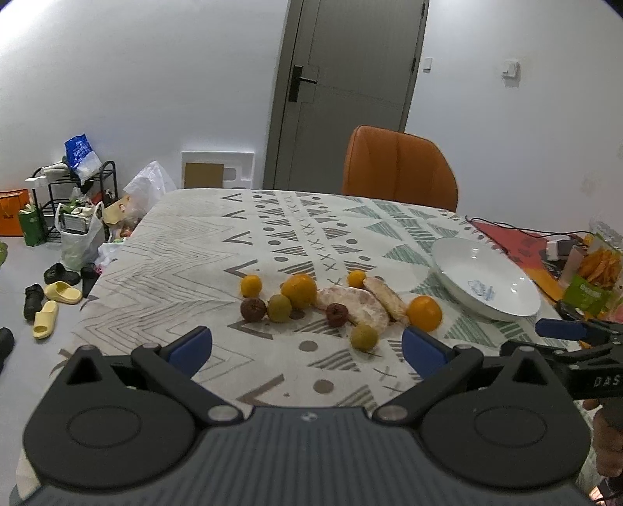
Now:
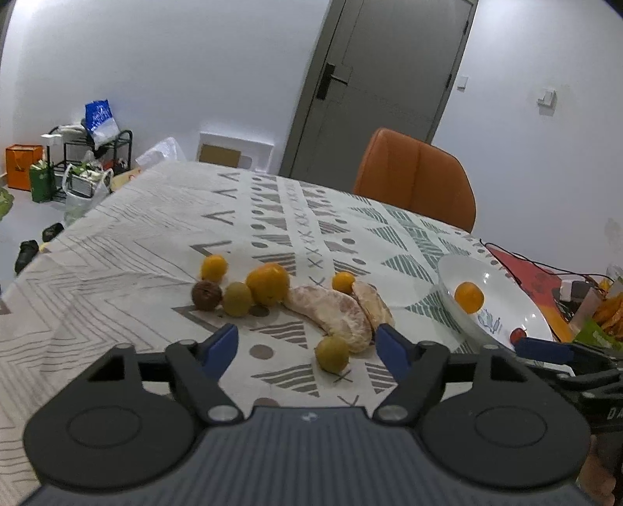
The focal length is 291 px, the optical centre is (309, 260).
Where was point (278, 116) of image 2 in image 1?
[255, 124]
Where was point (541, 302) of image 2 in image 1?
[530, 265]
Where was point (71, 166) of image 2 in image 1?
[60, 205]
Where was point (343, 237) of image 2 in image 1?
[346, 238]
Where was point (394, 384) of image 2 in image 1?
hidden
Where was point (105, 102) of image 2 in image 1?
[83, 137]
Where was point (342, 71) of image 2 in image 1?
[309, 71]
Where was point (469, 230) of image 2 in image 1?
[454, 209]
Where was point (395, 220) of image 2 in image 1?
[386, 213]
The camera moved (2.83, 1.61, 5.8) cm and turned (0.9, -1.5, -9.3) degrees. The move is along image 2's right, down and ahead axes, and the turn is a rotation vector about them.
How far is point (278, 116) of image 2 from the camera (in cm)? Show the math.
Match in image 1: (255, 124)
Lens distortion: too large to triangulate
Depth by eye ~ 153.5 cm
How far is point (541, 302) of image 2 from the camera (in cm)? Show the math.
Match in image 1: (530, 265)
Lens distortion: too large to triangulate
Depth by eye ~ 47.2 cm
